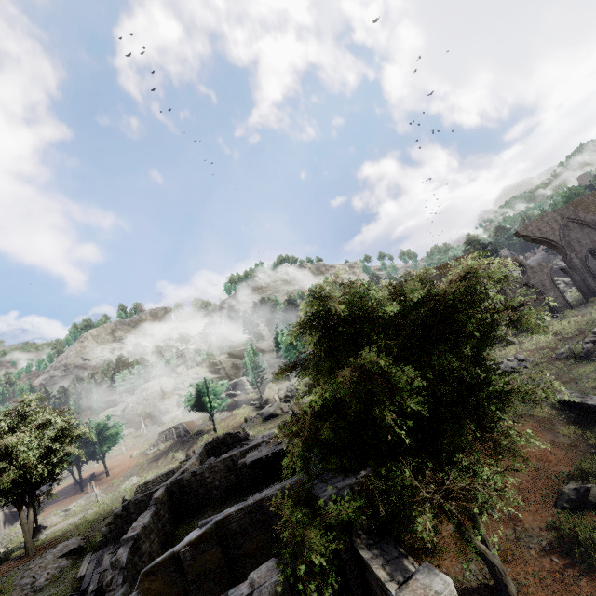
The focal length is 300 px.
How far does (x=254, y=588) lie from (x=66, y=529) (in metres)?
31.1

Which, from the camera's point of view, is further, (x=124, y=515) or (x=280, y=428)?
(x=124, y=515)

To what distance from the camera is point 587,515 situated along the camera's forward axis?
31.8 ft

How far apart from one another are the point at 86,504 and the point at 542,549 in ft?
165

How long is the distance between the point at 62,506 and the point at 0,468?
99.0 ft

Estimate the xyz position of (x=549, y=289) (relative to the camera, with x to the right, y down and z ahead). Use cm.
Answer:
(2573, -90, 3044)

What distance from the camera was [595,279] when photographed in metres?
30.4

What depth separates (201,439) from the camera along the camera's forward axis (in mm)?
46875

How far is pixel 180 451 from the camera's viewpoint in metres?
46.2

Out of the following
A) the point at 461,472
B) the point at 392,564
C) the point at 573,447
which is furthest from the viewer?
the point at 573,447

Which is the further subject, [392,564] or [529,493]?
[529,493]

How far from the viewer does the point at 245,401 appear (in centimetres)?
6066

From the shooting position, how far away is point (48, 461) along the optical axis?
76.1ft

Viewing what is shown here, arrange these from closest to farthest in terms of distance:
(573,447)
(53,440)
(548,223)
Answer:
(573,447) < (53,440) < (548,223)

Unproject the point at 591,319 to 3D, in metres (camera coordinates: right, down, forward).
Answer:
(24.51, 1.83, 24.86)

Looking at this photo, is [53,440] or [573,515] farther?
[53,440]

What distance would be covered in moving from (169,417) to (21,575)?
6025 centimetres

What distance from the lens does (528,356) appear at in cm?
2361

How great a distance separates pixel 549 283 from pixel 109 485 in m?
64.4

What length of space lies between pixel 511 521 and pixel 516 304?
8.68m

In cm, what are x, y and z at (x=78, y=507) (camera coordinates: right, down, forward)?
(-2626, 2515, 3569)

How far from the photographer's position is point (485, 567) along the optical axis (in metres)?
9.37

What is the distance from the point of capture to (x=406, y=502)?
18.2 feet
